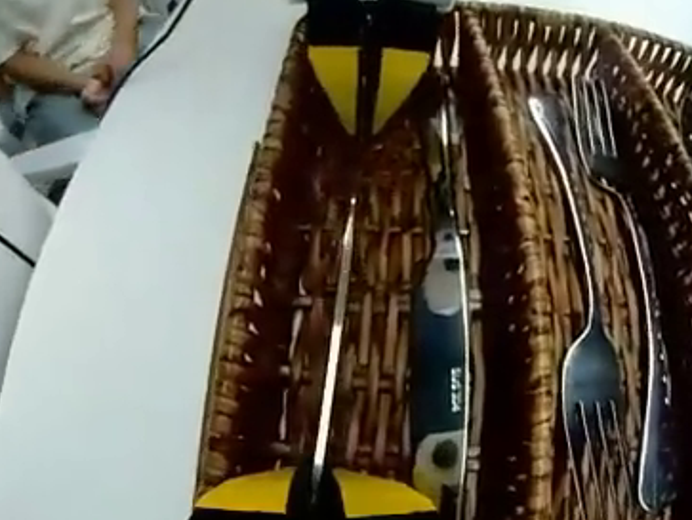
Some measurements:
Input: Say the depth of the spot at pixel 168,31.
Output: I'd estimate 30.1 cm.
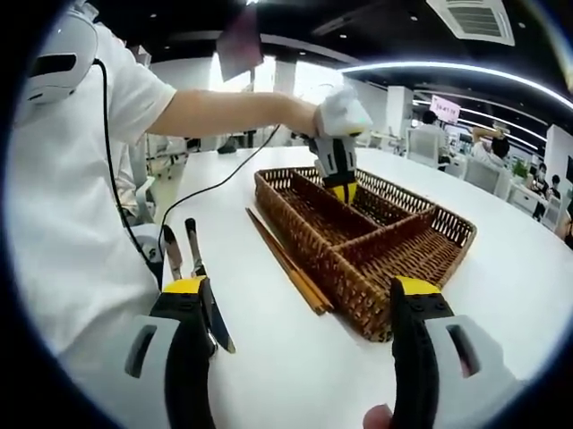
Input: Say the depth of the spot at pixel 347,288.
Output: I'd estimate 15.1 cm.
